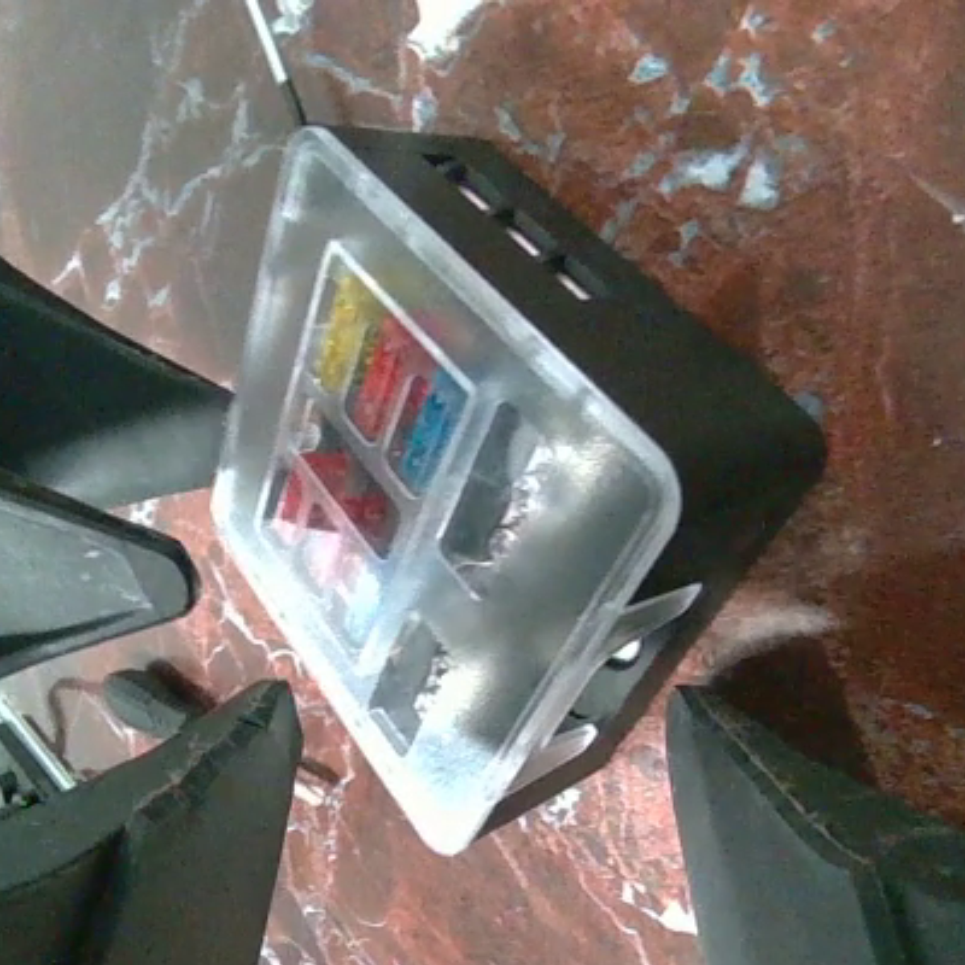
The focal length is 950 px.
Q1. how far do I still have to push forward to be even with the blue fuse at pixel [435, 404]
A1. 2.3 centimetres

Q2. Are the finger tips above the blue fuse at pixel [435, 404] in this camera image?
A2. no

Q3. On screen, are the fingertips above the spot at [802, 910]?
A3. yes

